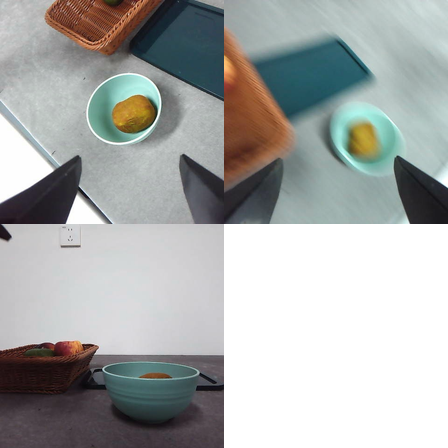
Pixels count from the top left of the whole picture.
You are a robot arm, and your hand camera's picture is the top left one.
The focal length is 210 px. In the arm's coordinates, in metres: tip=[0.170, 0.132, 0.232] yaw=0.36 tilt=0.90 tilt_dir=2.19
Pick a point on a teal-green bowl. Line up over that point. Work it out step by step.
Teal-green bowl: pixel (103, 100)
Spot straight below the gripper: (174, 198)
Gap right in the image: about -0.103 m
Gap up in the image: about 0.157 m
Image right, in the arm's axes = (cos(yaw), sin(yaw)) = (cos(0.36), sin(0.36)) = (0.936, 0.352)
Image up, in the arm's axes = (-sin(yaw), cos(yaw)) = (-0.352, 0.936)
Move = gap right * image right + gap up * image up = -0.103 * (0.936, 0.352) + 0.157 * (-0.352, 0.936) = (-0.152, 0.111) m
New position = tip + move = (0.170, 0.132) + (-0.152, 0.111) = (0.018, 0.243) m
Distance to move = sqrt((-0.152)^2 + 0.111^2) = 0.188 m
Lined up to begin with (within 0.02 m)? 0.188 >= 0.02, so no
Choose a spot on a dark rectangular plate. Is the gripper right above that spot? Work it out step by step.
Dark rectangular plate: pixel (205, 51)
Spot straight below the gripper: (174, 198)
Gap right in the image: about 0.079 m
Gap up in the image: about 0.241 m
Image right, in the arm's axes = (cos(yaw), sin(yaw)) = (cos(0.36), sin(0.36)) = (0.936, 0.352)
Image up, in the arm's axes = (-sin(yaw), cos(yaw)) = (-0.352, 0.936)
Move = gap right * image right + gap up * image up = 0.079 * (0.936, 0.352) + 0.241 * (-0.352, 0.936) = (-0.011, 0.253) m
New position = tip + move = (0.170, 0.132) + (-0.011, 0.253) = (0.159, 0.385) m
Distance to move = sqrt((-0.011)^2 + 0.253^2) = 0.253 m
Lined up (within 0.02 m)? 0.253 >= 0.02, so no
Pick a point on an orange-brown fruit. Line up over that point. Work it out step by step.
Orange-brown fruit: pixel (134, 114)
Spot straight below the gripper: (174, 198)
Gap right in the image: about -0.044 m
Gap up in the image: about 0.115 m
Image right, in the arm's axes = (cos(yaw), sin(yaw)) = (cos(0.36), sin(0.36)) = (0.936, 0.352)
Image up, in the arm's axes = (-sin(yaw), cos(yaw)) = (-0.352, 0.936)
Move = gap right * image right + gap up * image up = -0.044 * (0.936, 0.352) + 0.115 * (-0.352, 0.936) = (-0.082, 0.092) m
New position = tip + move = (0.170, 0.132) + (-0.082, 0.092) = (0.088, 0.224) m
Distance to move = sqrt((-0.082)^2 + 0.092^2) = 0.123 m
Lined up to begin with (within 0.02 m)? 0.123 >= 0.02, so no
